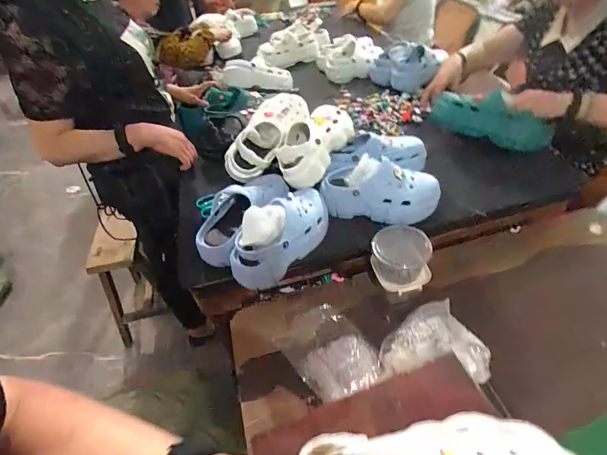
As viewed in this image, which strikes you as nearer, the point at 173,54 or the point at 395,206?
the point at 395,206

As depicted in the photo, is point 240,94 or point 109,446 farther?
point 240,94

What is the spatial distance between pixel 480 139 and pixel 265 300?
26.19 inches

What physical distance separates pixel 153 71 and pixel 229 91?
30.2cm

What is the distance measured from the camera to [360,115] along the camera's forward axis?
1.134 metres

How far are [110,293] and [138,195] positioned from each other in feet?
1.857

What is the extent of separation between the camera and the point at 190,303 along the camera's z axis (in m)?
1.349

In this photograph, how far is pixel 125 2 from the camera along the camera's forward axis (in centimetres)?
142.7

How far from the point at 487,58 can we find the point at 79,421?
1463mm

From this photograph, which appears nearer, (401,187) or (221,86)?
(401,187)

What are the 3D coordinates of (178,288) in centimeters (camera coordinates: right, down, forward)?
(-46.3, 22.5, 129.6)

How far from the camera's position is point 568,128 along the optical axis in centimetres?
83.2

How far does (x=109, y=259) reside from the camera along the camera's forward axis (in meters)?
1.268

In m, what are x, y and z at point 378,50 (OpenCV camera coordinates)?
(0.281, -0.664, 1.329)

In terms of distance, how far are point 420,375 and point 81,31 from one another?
908 mm

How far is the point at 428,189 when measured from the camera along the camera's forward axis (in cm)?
74.9

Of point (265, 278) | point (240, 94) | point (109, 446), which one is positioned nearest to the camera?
point (109, 446)

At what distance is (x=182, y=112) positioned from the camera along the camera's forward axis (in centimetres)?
110.2

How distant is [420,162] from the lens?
870 mm

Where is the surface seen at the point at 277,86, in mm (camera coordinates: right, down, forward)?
(-95, -503, 1255)

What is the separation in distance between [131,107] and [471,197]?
35.91 inches

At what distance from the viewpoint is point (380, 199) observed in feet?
2.498

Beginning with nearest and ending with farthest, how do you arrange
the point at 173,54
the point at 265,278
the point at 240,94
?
the point at 265,278 < the point at 240,94 < the point at 173,54
